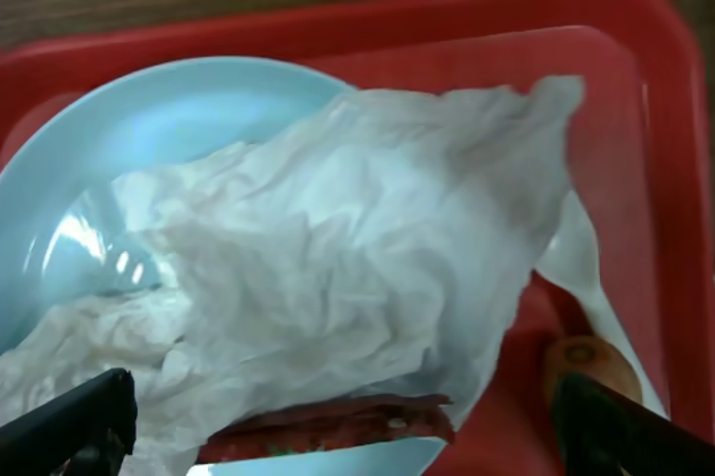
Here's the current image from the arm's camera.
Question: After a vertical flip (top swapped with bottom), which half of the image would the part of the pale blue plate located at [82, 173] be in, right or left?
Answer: left

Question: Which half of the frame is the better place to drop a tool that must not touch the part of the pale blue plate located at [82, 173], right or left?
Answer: right

